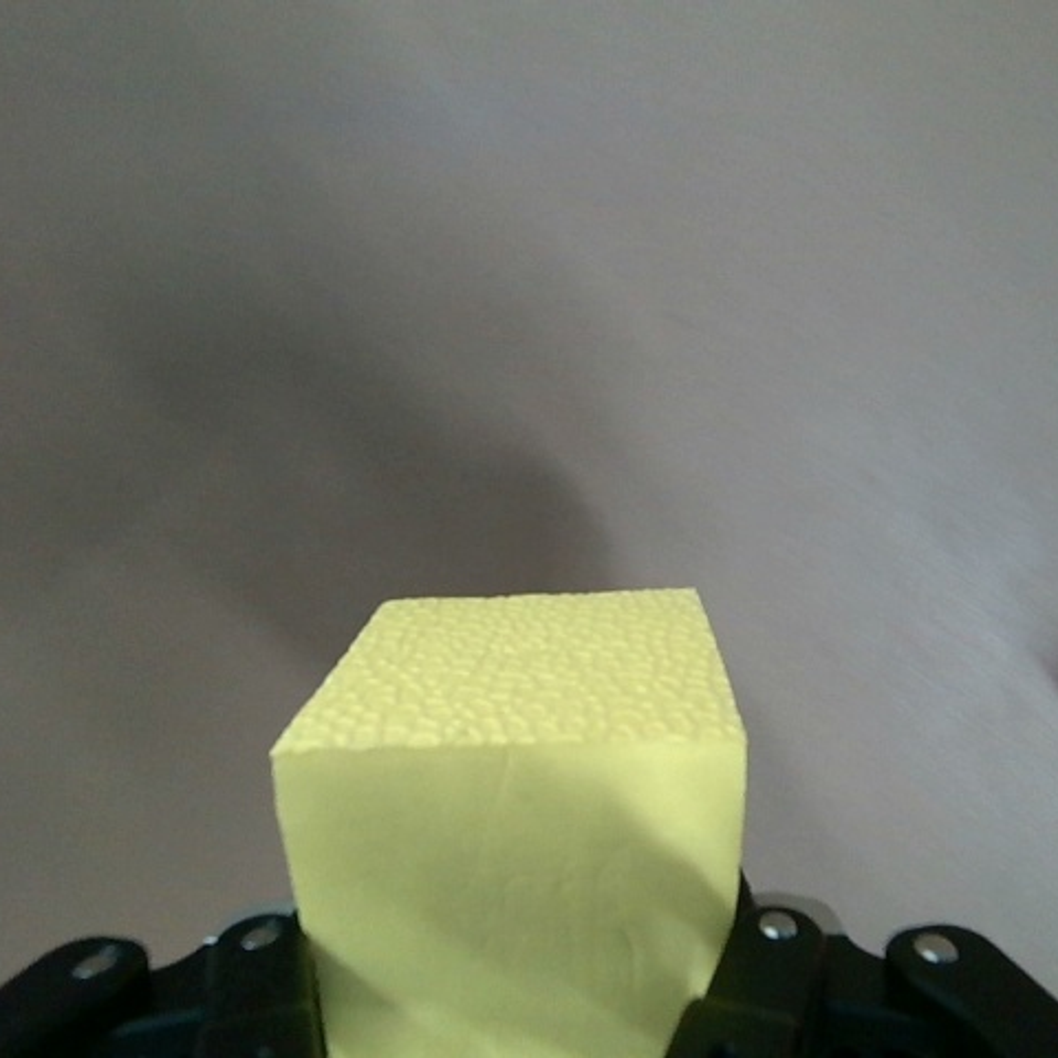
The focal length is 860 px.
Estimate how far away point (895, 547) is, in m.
0.224
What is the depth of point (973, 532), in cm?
22.2
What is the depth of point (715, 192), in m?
0.217
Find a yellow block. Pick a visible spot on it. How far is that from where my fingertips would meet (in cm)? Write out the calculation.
Where the fingertips would meet: at (542, 843), depth: about 16.4 cm
Yellow block: at (512, 776), depth: about 10.3 cm
Forward = object depth - fingertip depth = 10.3 - 16.4 = -6.1 cm
Right of the fingertips: about 0.0 cm
Down from the fingertips: about -3.0 cm
Straight-line distance = sqrt(forward^2 + right^2 + down^2) = sqrt((-6.1)^2 + 0.0^2 + (-3.0)^2) = 6.8 cm
